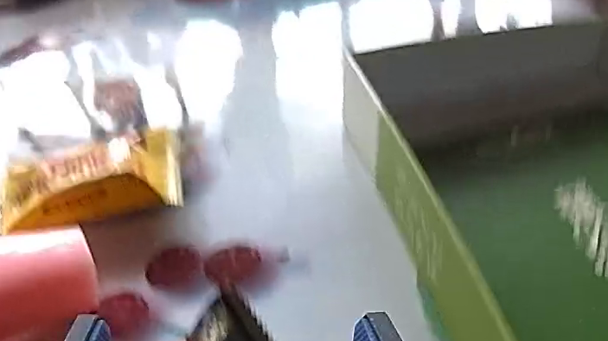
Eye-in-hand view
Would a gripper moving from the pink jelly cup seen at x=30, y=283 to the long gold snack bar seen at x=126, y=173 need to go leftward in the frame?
No.

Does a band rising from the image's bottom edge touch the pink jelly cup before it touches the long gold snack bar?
Yes.

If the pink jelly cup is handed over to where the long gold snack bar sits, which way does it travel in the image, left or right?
Right.

